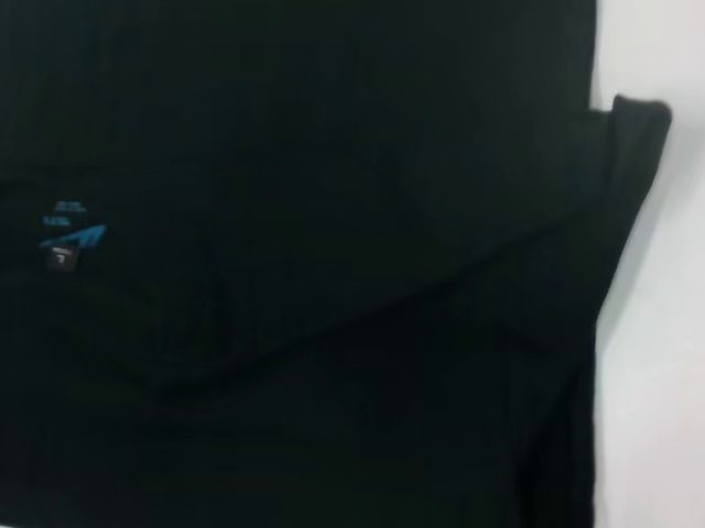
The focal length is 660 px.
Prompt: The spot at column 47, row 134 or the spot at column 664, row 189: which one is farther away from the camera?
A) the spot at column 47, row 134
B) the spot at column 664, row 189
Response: A) the spot at column 47, row 134

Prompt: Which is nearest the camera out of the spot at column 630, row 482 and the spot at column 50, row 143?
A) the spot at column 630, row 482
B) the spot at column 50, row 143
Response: A) the spot at column 630, row 482

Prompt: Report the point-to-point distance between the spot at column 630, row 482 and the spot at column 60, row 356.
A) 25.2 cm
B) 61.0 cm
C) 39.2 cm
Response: A) 25.2 cm

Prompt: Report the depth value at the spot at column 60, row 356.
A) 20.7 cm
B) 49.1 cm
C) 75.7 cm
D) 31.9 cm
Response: D) 31.9 cm

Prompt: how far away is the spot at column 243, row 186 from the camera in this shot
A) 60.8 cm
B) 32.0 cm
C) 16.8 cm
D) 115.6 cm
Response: B) 32.0 cm

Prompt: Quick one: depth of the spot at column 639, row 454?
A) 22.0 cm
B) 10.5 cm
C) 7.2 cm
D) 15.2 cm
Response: A) 22.0 cm

